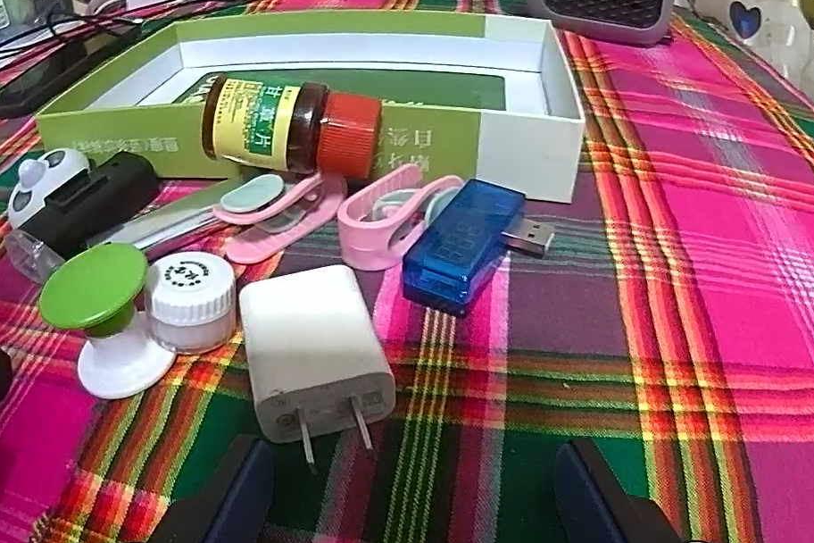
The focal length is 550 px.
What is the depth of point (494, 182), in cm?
20.1
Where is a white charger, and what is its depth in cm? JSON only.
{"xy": [321, 376], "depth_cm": 12.0}
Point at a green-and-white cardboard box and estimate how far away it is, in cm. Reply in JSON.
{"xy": [480, 94], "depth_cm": 27.3}
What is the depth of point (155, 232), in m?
0.178
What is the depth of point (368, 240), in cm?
16.7
